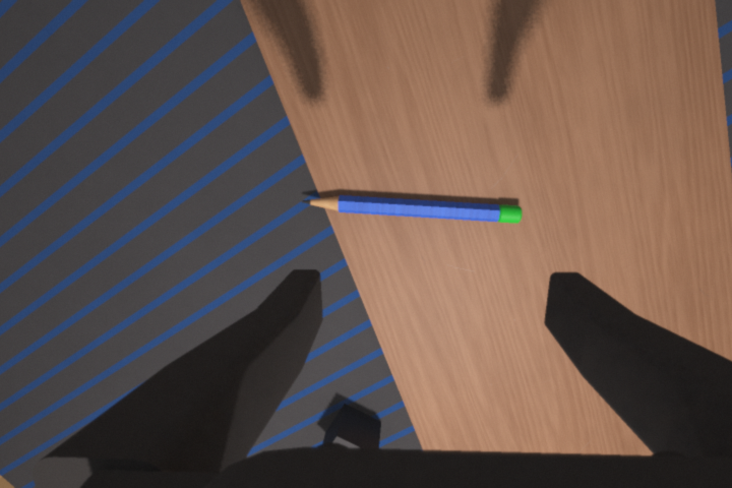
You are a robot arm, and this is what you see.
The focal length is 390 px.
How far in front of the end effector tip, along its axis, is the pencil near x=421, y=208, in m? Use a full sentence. The forward distance from the fingertips along the gripper's pointing direction to the pencil near x=421, y=208 is 0.104 m.
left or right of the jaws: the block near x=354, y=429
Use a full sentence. Relative to my fingers, the block near x=354, y=429 is on my left.
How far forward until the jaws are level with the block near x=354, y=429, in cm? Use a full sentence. The block near x=354, y=429 lies ahead of the gripper tips, along the gripper axis, by 10.0 cm.
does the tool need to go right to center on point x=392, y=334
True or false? False.
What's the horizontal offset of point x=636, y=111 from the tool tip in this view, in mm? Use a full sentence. The arm's lateral step to align the jaws with point x=636, y=111 is 114 mm right.
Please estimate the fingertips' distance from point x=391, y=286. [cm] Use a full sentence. The gap from the gripper tips to point x=391, y=286 is around 12.4 cm.
